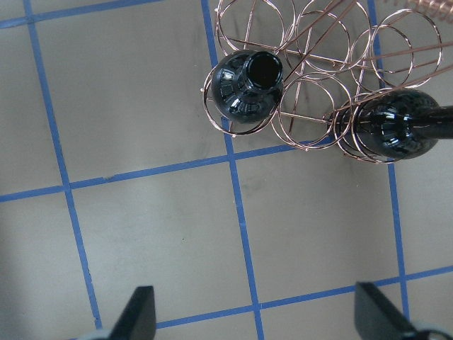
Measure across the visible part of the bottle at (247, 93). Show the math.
Real size ~ 6.8 cm
Endpoints: (247, 49), (247, 122)
Apparent size = 122 - 49 = 73 px
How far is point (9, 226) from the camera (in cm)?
48.2
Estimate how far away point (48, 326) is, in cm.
50.3
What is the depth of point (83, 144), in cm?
47.4
